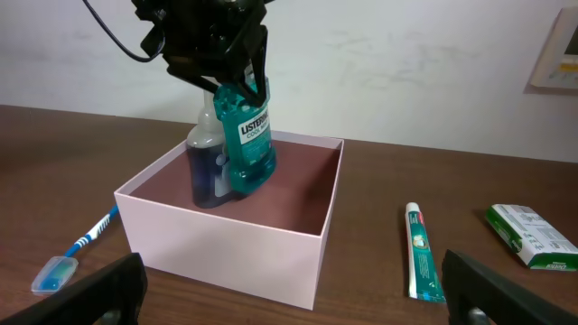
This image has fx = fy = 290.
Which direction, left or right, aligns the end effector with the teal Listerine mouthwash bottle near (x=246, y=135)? left
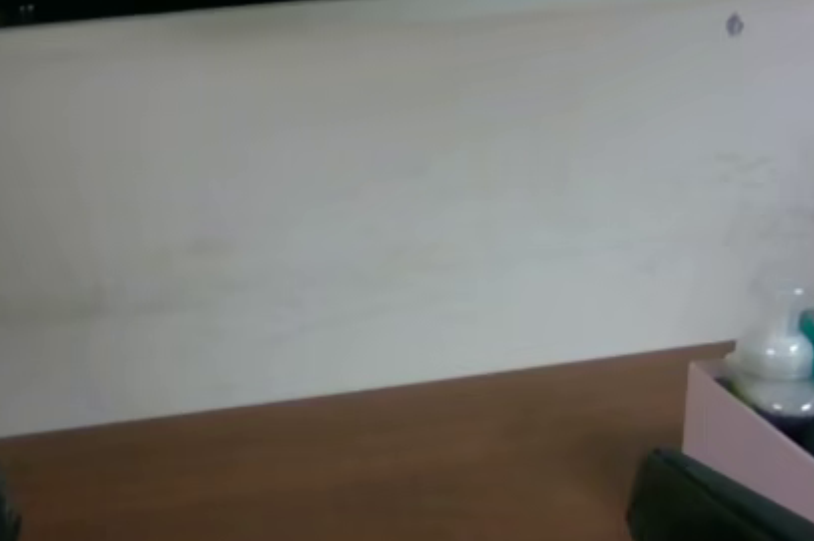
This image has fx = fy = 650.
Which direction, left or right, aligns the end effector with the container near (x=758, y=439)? right
